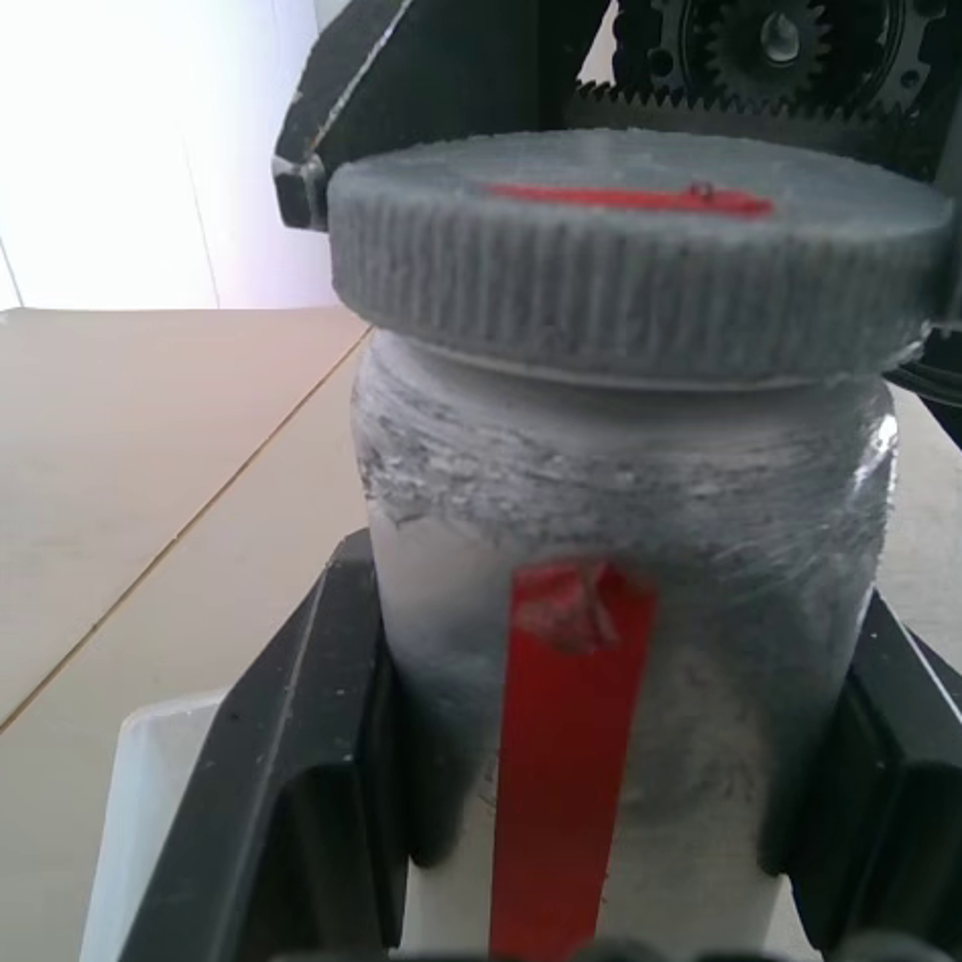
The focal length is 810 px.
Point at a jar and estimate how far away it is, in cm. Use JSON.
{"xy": [619, 590], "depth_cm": 5.5}
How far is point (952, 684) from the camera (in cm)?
6.6
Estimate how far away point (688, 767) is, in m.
0.061
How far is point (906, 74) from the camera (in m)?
0.095
